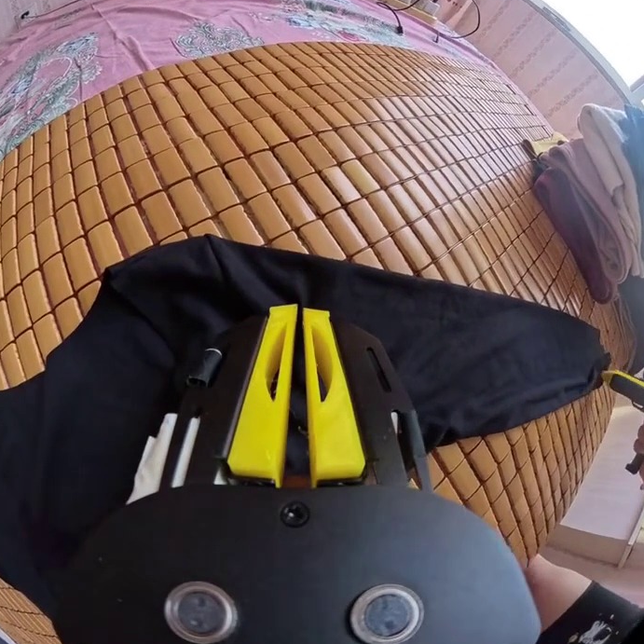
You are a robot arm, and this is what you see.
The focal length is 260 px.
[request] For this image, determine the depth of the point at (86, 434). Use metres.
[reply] 0.165 m
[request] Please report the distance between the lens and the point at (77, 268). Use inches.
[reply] 7.4 in
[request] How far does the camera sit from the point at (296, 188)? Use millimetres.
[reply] 266 mm
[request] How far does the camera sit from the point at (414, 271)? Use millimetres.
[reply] 288 mm
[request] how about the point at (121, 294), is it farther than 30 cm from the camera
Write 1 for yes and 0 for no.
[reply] 0
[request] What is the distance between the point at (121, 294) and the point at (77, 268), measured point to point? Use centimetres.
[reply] 7.5 cm
